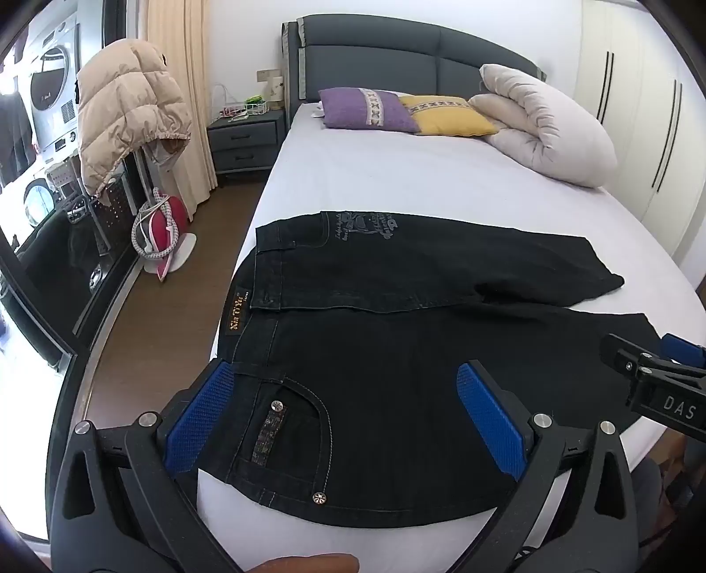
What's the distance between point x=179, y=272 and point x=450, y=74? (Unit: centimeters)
226.1 cm

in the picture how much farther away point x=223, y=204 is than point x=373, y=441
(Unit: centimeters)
144.0 cm

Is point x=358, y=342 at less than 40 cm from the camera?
yes

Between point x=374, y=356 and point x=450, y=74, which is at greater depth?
point x=450, y=74

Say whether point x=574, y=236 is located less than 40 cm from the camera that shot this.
no

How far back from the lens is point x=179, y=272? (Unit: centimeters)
117.3 cm

